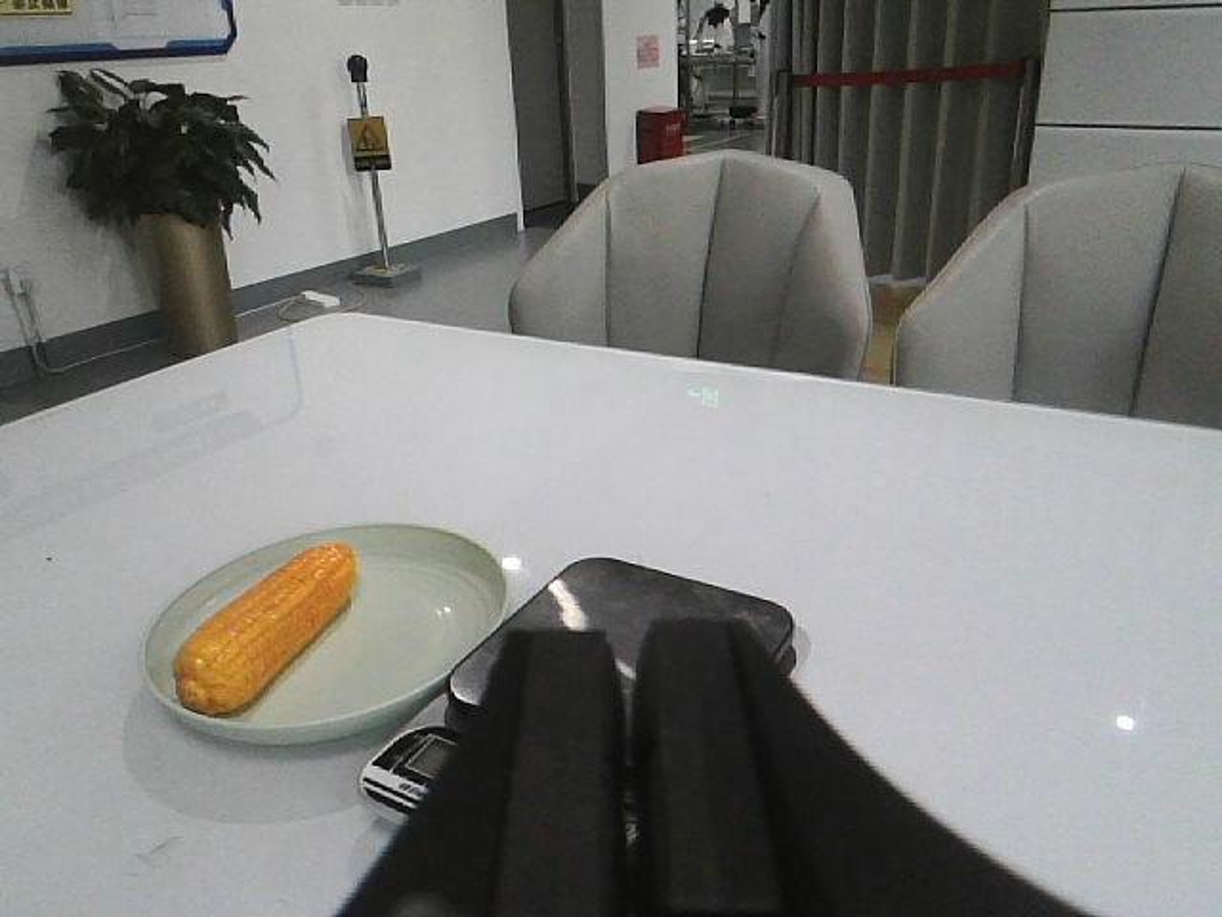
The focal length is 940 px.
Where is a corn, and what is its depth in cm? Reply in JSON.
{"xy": [226, 663], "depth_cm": 47.0}
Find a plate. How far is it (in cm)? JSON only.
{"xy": [430, 587], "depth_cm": 58.0}
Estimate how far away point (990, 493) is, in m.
0.684
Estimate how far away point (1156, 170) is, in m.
1.054
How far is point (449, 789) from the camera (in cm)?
7.9
